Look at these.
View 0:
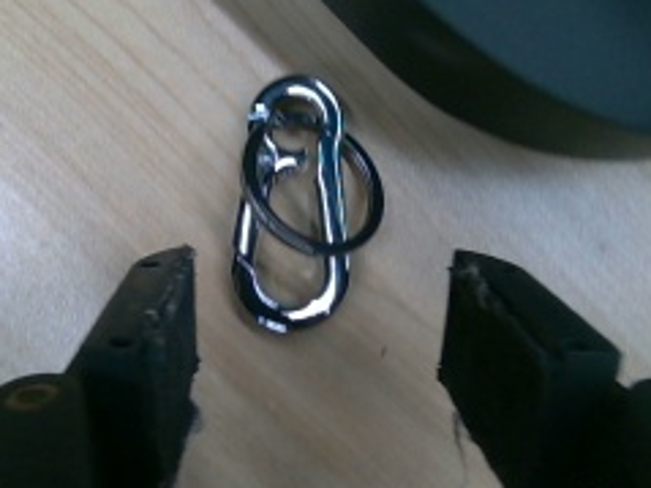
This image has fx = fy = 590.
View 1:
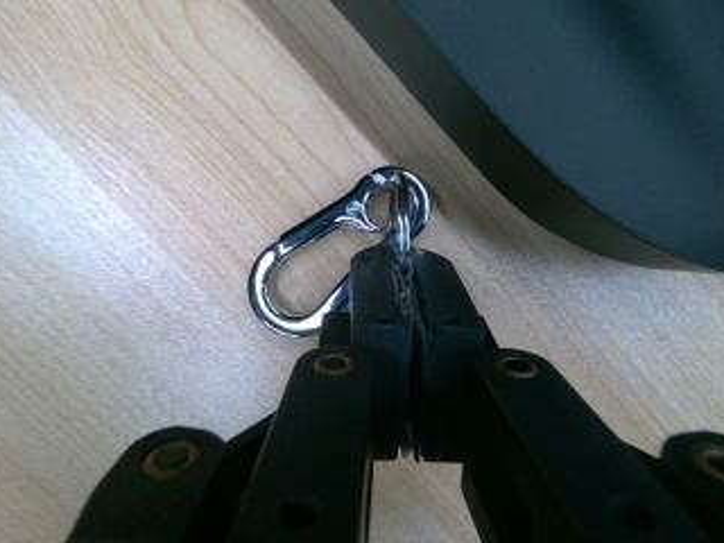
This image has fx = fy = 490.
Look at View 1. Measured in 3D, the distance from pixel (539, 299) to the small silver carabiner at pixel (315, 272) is 6 cm.
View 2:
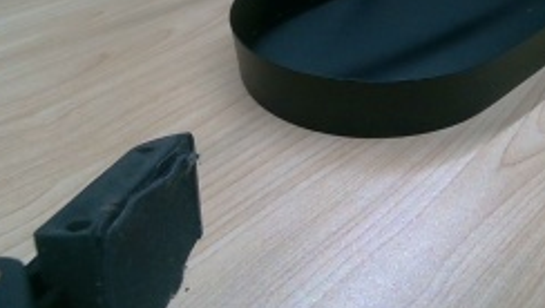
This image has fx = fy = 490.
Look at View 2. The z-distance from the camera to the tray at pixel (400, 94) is 20 cm.
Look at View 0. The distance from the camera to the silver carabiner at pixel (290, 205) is 12 cm.
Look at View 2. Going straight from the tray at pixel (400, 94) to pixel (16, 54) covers 24 cm.
